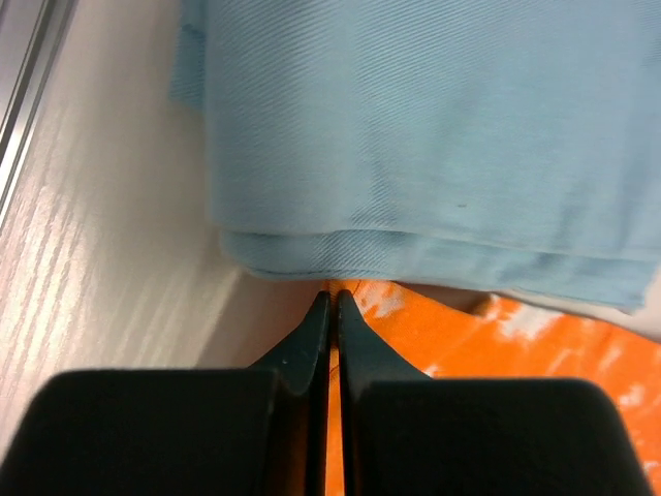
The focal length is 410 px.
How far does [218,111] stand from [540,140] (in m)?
0.146

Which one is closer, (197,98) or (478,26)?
(197,98)

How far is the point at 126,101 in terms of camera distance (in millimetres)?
137

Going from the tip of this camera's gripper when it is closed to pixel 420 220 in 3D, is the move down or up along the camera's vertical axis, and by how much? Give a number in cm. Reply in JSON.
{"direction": "up", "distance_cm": 3.0}

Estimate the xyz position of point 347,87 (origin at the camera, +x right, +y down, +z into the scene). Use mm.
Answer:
(4, -52, 130)

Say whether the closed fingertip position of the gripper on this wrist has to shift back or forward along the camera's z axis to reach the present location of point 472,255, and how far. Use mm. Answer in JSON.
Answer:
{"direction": "forward", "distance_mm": 41}

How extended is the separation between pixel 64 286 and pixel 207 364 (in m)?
0.064

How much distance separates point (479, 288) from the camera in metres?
0.215

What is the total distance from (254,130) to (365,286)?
0.095 metres

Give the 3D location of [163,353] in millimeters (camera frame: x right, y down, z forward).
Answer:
(-71, 43, 166)

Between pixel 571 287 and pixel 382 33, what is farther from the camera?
pixel 571 287

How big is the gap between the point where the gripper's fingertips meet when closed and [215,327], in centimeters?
5.7

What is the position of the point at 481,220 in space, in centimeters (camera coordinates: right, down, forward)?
(6.5, -1.3, 18.2)

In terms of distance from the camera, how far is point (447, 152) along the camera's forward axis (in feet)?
0.531

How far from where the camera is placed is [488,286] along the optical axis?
0.213 meters

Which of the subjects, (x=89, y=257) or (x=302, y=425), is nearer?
(x=302, y=425)

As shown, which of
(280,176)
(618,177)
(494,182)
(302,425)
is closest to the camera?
(302,425)

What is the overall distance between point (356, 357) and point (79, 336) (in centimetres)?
11.9

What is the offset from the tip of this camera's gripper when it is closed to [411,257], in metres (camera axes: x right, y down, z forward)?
(0.033, -0.015, 0.022)

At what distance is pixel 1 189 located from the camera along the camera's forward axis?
12.9 cm

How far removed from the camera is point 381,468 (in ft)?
0.101

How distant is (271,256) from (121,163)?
2.52 inches

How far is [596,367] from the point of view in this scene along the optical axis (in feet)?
1.016

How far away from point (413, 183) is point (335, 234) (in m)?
0.038

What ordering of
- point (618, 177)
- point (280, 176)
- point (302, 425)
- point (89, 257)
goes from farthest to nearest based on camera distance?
point (618, 177), point (89, 257), point (280, 176), point (302, 425)

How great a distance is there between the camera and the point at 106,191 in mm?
141

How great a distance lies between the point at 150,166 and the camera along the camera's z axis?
145 mm
